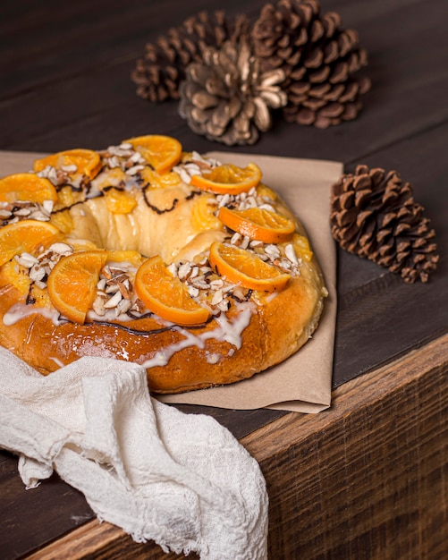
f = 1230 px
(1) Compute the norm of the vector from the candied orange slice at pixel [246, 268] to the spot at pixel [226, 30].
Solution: 0.368 meters
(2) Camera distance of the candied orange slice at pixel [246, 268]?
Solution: 0.796 meters
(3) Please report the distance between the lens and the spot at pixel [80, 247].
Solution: 0.808 meters
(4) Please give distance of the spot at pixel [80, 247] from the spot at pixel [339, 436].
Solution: 0.209 meters
